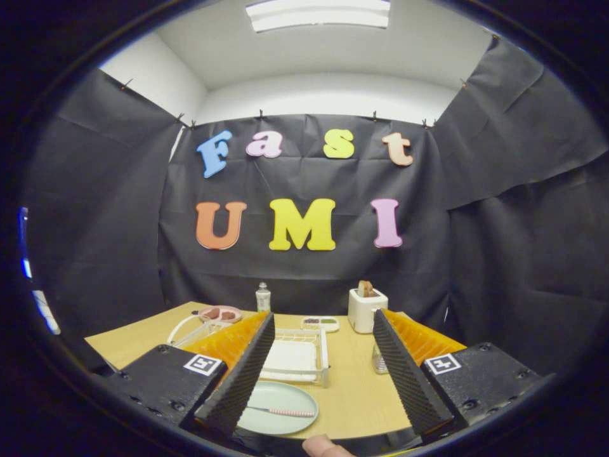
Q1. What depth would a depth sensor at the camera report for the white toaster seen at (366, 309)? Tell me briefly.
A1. Estimated at 66.6 cm.

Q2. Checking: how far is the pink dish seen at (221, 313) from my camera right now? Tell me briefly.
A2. The pink dish seen at (221, 313) sits about 80.2 cm away.

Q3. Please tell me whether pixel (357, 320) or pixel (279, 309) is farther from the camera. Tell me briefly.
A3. Pixel (279, 309).

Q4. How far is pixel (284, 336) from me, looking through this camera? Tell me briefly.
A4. Its depth is about 62.1 cm.

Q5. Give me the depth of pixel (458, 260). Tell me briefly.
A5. Approximately 89.5 cm.

